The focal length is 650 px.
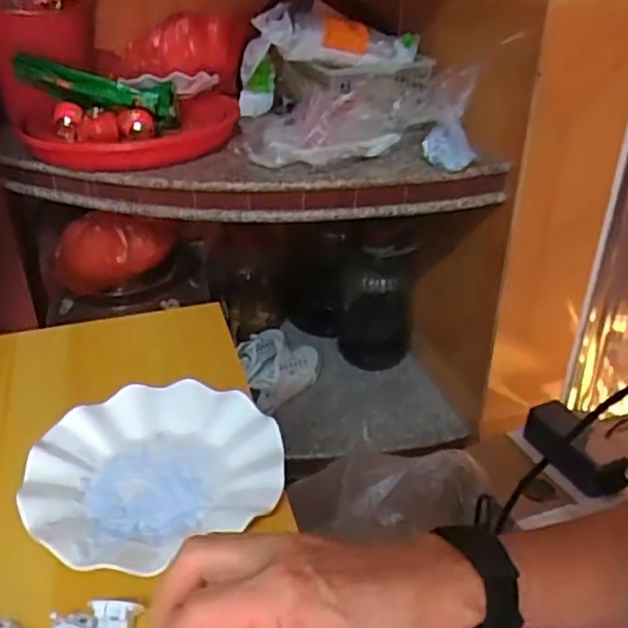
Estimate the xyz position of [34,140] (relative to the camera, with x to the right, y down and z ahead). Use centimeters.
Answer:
(-42.3, -26.3, 98.5)

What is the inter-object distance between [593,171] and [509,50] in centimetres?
26.7

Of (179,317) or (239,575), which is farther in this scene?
(179,317)

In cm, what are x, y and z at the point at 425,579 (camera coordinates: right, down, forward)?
(5.4, 12.9, 31.7)

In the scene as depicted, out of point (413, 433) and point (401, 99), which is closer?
point (401, 99)

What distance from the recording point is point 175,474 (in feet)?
1.63

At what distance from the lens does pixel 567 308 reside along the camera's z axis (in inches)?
49.82

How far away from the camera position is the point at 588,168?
1012 millimetres

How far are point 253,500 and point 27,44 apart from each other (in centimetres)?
103.1

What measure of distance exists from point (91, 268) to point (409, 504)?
0.69 meters

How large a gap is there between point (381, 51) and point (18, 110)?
0.62 m

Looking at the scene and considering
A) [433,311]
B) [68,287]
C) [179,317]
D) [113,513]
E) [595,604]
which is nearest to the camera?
[595,604]

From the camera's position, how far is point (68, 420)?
1.715 feet

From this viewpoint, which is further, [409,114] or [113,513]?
[409,114]

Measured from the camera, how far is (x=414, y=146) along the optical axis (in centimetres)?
103.1

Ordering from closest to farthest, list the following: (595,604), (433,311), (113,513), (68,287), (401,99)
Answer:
(595,604) → (113,513) → (401,99) → (68,287) → (433,311)

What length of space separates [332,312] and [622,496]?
81.6 centimetres

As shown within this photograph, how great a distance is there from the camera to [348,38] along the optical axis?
1022 mm

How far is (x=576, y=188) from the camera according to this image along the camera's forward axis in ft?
3.41

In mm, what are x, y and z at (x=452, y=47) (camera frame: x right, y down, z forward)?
(225, -433, 1062)

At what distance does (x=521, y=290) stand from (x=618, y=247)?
0.18m

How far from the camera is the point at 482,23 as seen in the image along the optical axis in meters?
1.04

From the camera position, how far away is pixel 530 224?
1.06m
